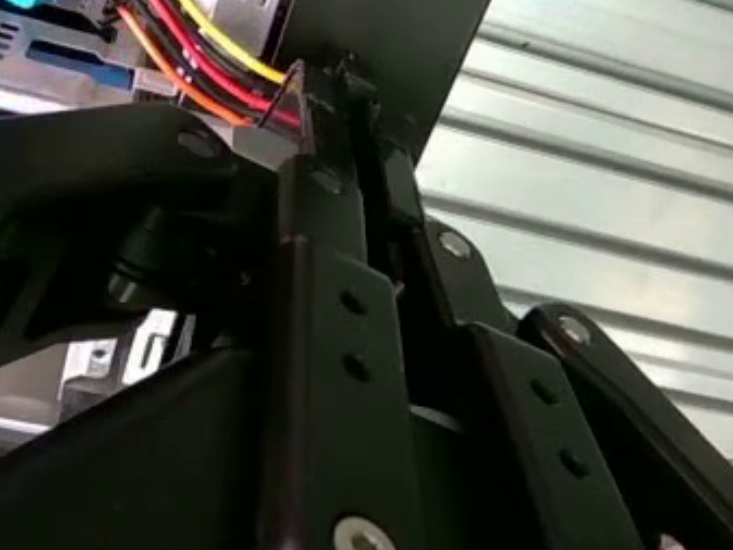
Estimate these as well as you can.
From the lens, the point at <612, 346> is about 12.5cm away.
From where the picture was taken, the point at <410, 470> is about 7.7cm away.
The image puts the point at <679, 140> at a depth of 39.9cm.
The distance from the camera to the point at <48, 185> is 8.8cm.
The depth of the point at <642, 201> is 41.6cm.
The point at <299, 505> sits 6.7cm from the camera.
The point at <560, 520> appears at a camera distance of 8.1cm.
